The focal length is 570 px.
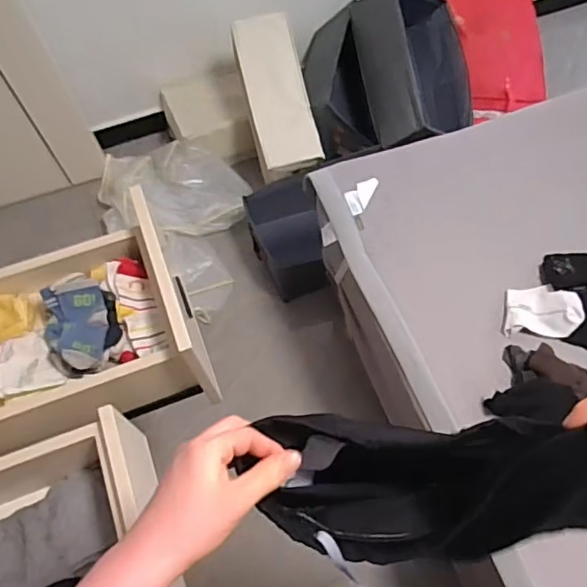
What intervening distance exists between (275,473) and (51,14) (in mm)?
1555

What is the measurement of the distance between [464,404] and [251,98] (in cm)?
110.7

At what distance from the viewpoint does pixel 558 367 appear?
0.966 meters

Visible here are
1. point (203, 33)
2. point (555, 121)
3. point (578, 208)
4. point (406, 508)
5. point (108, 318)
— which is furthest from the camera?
point (203, 33)

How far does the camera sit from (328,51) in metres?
1.874

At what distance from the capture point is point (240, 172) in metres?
1.903

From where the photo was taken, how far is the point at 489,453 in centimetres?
44.4

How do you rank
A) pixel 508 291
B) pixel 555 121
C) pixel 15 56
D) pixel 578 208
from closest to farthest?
pixel 508 291 < pixel 578 208 < pixel 555 121 < pixel 15 56

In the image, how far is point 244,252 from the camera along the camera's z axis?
1836 mm

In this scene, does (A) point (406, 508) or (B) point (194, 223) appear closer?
(A) point (406, 508)

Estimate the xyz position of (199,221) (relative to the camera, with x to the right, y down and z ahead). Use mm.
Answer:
(-288, -219, 1814)

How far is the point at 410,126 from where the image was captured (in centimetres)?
168.2

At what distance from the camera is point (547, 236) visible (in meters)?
1.250

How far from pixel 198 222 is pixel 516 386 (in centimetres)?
113.9

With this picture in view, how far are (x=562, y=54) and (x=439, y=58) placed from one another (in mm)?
517

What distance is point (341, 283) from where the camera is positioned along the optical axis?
133.4cm

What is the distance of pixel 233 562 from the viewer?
1.273 m

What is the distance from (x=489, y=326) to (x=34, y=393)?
0.798 m

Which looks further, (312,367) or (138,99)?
(138,99)

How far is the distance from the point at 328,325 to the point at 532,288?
2.379 ft

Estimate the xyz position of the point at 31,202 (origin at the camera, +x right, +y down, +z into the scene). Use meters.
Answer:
(-0.866, -0.298, 2.003)

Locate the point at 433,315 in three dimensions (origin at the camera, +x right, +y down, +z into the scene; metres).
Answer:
(0.277, 0.045, 1.101)

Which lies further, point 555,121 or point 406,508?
point 555,121
